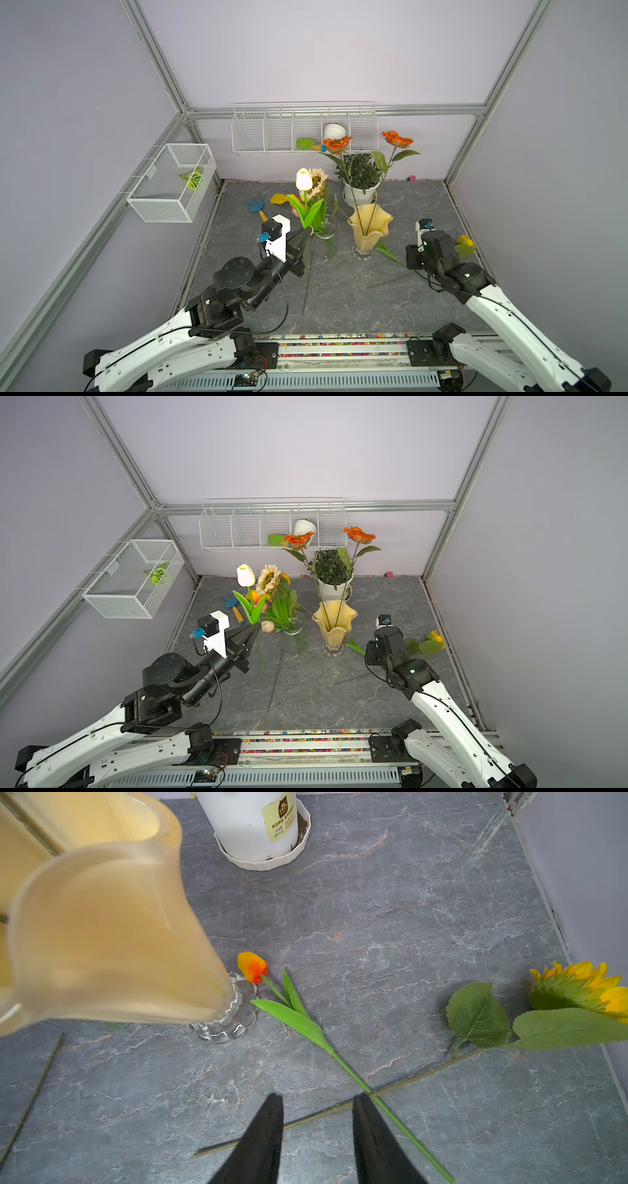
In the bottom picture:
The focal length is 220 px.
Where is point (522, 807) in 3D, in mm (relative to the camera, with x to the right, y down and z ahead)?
(375, -297, 399)

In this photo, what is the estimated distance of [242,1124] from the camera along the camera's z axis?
0.246 m

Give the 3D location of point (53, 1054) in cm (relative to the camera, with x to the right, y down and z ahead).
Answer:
(-33.7, 8.6, 28.3)

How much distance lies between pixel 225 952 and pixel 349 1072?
0.230 m

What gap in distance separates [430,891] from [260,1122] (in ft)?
1.238

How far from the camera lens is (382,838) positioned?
0.385 m

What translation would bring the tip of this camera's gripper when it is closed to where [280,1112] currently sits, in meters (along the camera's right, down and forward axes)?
(-0.015, 0.000, -0.004)

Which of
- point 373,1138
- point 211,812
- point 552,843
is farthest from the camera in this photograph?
point 552,843

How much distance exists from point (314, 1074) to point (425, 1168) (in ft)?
0.463

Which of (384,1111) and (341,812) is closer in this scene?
(384,1111)

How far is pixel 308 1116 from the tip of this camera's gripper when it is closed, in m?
0.175

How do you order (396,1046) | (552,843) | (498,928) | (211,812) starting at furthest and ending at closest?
(552,843) → (498,928) → (211,812) → (396,1046)

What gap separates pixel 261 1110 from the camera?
0.267 ft

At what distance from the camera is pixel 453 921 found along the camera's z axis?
322 millimetres

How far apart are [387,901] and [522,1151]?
319mm

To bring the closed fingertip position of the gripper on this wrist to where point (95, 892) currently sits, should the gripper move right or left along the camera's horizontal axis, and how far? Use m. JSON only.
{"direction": "left", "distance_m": 0.076}

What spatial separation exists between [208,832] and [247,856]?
131 mm

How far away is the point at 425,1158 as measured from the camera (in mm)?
228

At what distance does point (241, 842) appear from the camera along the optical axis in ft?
1.075

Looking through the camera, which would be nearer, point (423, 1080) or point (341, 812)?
point (423, 1080)

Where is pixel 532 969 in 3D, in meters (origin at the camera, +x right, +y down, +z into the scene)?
(0.290, -0.016, 0.293)

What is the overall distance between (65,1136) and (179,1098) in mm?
131

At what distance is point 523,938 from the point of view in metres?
0.309

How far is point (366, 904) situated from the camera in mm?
339

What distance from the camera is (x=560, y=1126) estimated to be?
0.233 metres

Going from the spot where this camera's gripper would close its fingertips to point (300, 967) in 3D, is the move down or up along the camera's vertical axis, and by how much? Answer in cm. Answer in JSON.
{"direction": "up", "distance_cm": 7.0}
